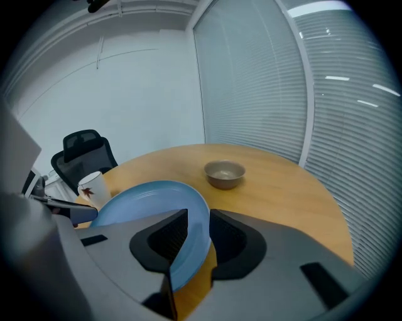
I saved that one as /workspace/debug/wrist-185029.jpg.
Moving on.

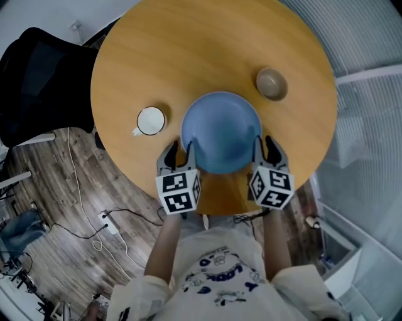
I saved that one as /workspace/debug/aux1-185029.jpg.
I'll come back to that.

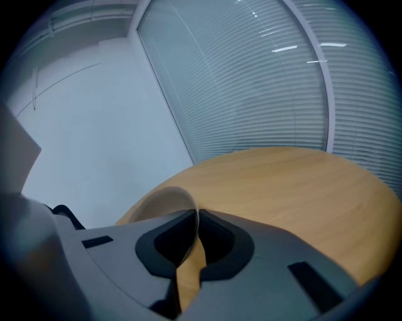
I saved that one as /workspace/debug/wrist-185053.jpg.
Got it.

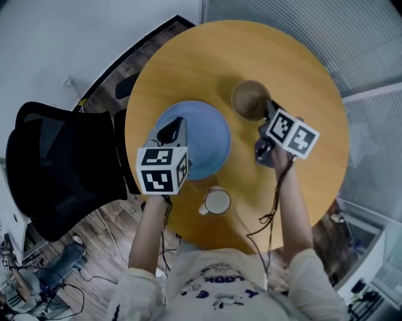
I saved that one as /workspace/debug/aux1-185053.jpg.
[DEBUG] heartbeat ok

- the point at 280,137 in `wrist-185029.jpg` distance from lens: 438 millimetres
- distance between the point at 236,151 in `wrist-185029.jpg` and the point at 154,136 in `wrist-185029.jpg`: 1026 millimetres
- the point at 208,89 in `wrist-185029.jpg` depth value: 891 millimetres
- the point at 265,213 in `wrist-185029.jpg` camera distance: 162 millimetres
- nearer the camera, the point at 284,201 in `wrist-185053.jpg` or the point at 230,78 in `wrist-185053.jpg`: The point at 284,201 in `wrist-185053.jpg`
